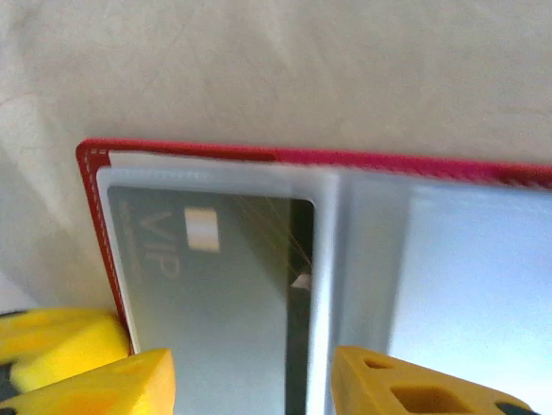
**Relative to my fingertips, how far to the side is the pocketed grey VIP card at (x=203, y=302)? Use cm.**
1.3 to the left

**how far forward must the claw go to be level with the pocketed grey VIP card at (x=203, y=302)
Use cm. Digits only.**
1.2

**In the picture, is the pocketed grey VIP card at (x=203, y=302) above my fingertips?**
yes

